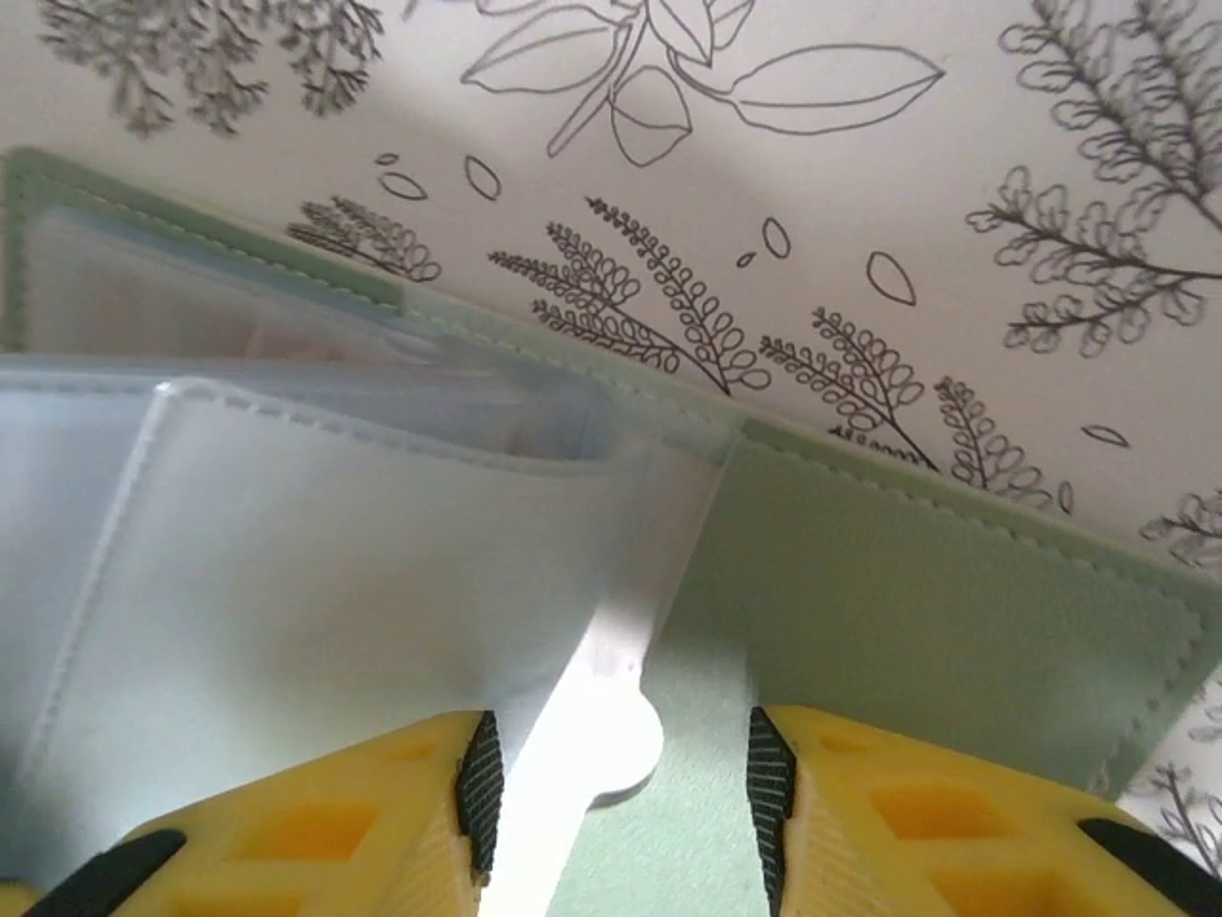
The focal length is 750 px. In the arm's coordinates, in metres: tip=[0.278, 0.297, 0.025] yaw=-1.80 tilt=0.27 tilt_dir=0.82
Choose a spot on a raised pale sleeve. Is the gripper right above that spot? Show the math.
Raised pale sleeve: at (346, 575)
Spot straight below the gripper: (643, 690)
Error right in the image: about -0.035 m
Error up in the image: about 0.019 m
Image right, in the arm's axes = (cos(yaw), sin(yaw)) = (cos(-1.80), sin(-1.80)) = (-0.227, -0.974)
Image up, in the arm's axes = (-sin(yaw), cos(yaw)) = (0.974, -0.227)
Move = error right * image right + error up * image up = -0.035 * (-0.227, -0.974) + 0.019 * (0.974, -0.227) = (0.026, 0.030) m
Goal = tip + move = (0.278, 0.297) + (0.026, 0.030) = (0.304, 0.327) m
Length of the move = sqrt(0.026^2 + 0.030^2) = 0.040 m
Lined up (within 0.02 m)? 0.040 >= 0.02, so no
